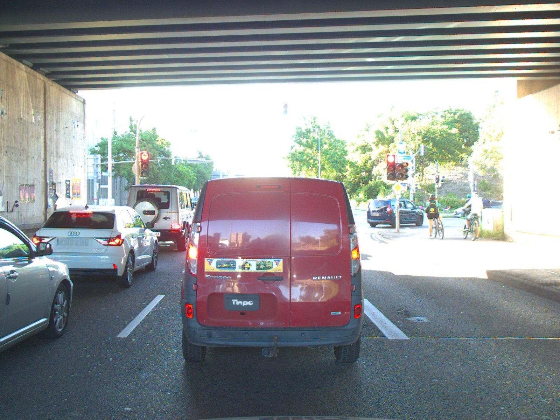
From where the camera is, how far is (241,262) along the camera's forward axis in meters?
5.05

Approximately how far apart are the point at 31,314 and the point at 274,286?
245 centimetres

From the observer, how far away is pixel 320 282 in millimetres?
5073

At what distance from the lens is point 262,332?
5.05 m

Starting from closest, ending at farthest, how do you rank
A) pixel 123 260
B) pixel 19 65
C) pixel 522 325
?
pixel 522 325 < pixel 123 260 < pixel 19 65

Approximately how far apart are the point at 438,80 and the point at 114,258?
42.0 feet

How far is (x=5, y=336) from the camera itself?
4902 mm

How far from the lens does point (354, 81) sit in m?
18.5

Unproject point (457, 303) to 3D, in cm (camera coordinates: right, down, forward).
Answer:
(285, 142, 909)

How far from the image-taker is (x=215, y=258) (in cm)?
508

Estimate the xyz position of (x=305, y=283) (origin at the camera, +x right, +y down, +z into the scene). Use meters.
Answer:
(0.23, 0.63, 5.07)

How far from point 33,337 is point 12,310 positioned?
84cm

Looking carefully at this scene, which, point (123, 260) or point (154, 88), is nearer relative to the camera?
point (123, 260)

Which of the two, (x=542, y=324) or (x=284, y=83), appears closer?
(x=542, y=324)

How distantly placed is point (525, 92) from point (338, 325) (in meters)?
16.7

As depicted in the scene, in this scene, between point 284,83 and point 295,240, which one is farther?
point 284,83

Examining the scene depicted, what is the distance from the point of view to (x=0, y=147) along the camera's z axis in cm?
1340

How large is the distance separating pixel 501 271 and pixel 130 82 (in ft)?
42.1

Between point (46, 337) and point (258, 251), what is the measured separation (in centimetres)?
283

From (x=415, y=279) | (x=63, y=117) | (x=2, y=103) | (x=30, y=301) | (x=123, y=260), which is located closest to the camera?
(x=30, y=301)

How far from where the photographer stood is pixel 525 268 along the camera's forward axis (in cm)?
1224

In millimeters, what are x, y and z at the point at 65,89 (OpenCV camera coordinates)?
(-6833, -3674, 17928)

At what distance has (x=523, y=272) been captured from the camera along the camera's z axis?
1173 cm
